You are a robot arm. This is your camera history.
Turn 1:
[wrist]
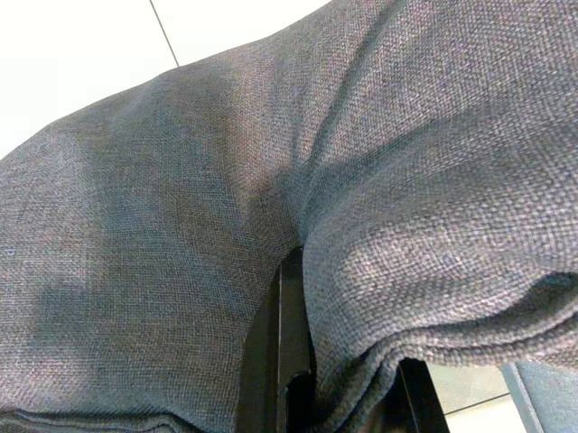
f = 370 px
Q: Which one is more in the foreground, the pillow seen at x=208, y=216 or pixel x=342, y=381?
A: pixel x=342, y=381
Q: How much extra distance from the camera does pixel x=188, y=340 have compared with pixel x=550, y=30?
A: 1.2 inches
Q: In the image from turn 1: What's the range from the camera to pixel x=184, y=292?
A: 3.9 inches
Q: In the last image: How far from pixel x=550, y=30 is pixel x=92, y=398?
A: 5.0 inches
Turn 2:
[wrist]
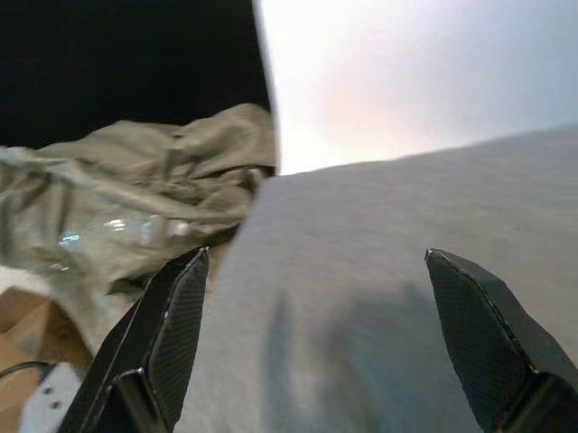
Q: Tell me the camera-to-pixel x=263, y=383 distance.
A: 10.1 inches
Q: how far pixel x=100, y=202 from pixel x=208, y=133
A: 7.0 inches
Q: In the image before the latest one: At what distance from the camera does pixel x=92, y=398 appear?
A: 3.6 inches
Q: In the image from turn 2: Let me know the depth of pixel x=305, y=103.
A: 14.6 inches
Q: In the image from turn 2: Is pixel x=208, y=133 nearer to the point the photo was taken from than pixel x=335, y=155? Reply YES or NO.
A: NO
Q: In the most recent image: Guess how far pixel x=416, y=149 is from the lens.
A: 13.0 inches
